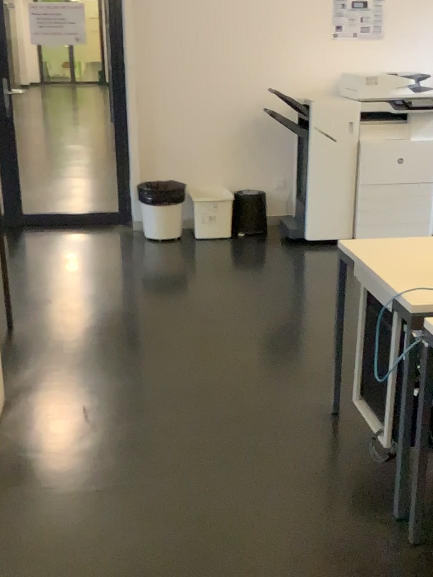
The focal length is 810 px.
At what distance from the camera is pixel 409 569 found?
2.30m

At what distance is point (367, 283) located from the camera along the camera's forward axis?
2635 mm

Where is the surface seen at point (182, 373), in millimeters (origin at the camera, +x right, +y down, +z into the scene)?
(-153, 390, 3673)

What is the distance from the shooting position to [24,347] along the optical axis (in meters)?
3.96

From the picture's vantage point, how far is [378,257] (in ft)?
9.22

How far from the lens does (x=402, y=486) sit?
2.44 m

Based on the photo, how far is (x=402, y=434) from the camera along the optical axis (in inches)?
96.2

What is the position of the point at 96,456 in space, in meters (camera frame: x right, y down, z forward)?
(-0.44, 0.62, 2.95)

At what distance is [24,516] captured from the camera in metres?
2.58

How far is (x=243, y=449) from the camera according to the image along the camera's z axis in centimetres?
300

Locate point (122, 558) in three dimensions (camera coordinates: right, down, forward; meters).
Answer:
(-0.28, 0.80, 2.37)

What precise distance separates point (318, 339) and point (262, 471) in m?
1.39

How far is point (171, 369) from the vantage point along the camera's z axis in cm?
371
